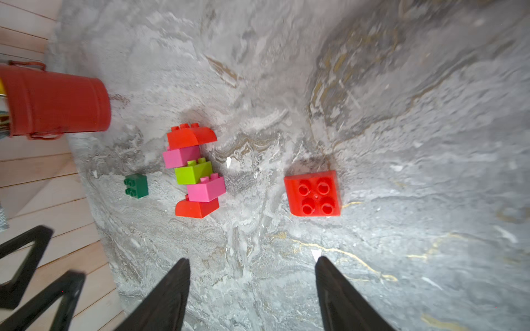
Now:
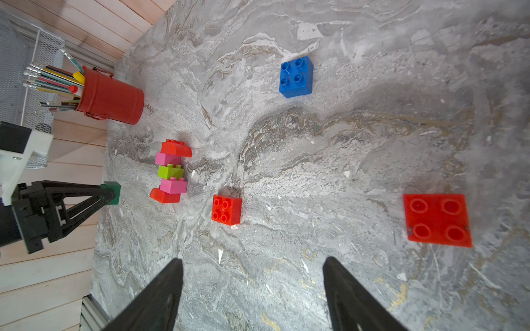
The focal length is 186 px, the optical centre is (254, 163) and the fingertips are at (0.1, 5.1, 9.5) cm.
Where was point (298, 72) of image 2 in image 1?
out of view
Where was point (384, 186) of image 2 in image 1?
out of view
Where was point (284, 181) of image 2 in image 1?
[423, 115]
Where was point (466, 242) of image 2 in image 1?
out of view
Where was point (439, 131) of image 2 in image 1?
out of view
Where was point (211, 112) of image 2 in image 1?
[228, 61]
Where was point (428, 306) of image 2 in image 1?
out of view
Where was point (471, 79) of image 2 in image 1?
out of view
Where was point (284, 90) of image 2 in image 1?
out of view
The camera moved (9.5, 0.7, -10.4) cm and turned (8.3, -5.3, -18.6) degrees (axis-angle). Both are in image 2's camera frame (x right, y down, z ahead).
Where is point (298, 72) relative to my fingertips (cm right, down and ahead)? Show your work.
Match in image 1: out of view, so can't triangulate
Estimated depth ~ 20.5 cm
Right of the camera ~ 4.8 cm
Down from the camera ~ -9.4 cm
Offset = (right, down, depth) - fingertips = (4.8, -9.4, 20.5) - (0.1, 5.1, 9.5) = (4.7, -14.5, 11.0) cm
Is that point where the fingertips would close? no
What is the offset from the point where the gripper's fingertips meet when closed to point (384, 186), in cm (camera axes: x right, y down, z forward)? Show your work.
Match in image 1: out of view, so can't triangulate
Estimated depth ~ 16.4 cm
Right of the camera = (x - centre x) * depth / focal length = (384 - 254) * 16.4 / 186 = 11.5 cm
Down from the camera = (y - centre y) * depth / focal length = (186 - 163) * 16.4 / 186 = 2.0 cm
Offset = (right, down, depth) - fingertips = (11.5, 2.0, 16.4) - (0.1, 5.1, 9.5) = (11.4, -3.1, 6.9) cm
Is that point where the fingertips would close? no
